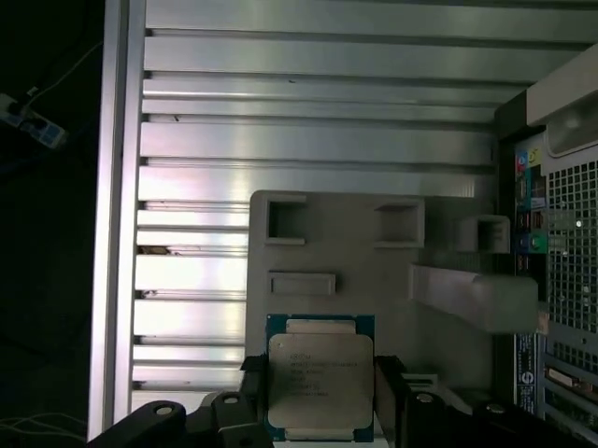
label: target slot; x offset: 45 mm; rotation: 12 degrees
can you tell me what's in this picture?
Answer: a gripper holds a square metal-topped computer chip over a grey plastic fixture on a ridged metal surface, with part of a computer case and its ports on the right.
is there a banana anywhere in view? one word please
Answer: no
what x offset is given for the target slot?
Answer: 45 mm
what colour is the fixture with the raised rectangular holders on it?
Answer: grey
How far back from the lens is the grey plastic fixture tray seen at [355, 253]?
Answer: 0.323 m
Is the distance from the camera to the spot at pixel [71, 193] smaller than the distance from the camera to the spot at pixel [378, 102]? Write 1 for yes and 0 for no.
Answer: 0
